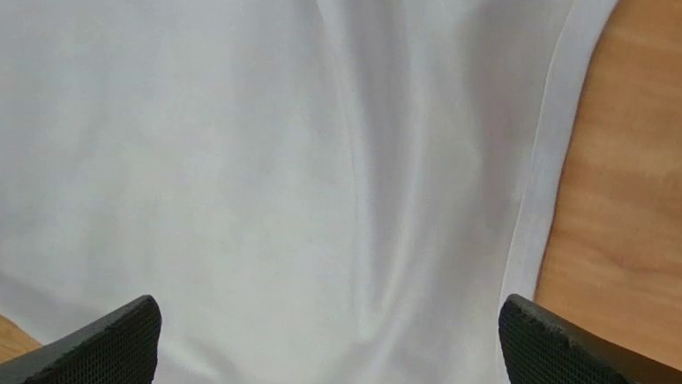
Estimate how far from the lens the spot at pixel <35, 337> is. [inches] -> About 13.8 in
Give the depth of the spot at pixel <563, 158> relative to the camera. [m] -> About 0.241 m
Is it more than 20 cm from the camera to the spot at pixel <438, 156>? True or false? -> True
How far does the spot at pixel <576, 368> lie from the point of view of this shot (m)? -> About 0.100 m
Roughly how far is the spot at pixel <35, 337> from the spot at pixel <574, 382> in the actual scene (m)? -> About 0.349 m
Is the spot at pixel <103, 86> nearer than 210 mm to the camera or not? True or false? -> False
